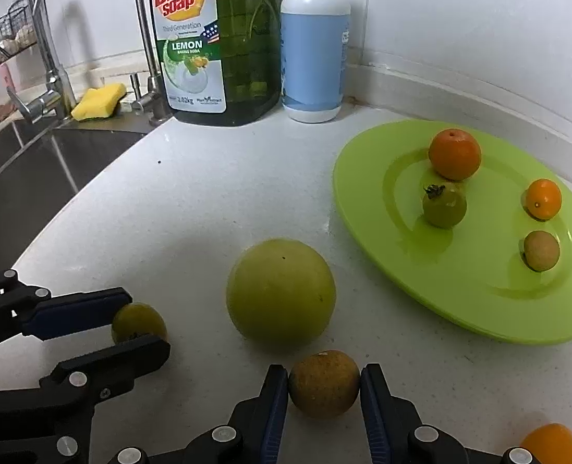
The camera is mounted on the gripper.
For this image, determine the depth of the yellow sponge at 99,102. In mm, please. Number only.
408
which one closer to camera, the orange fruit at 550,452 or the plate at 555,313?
orange fruit
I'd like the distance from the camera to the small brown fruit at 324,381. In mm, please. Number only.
106
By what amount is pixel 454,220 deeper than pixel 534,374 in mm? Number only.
57
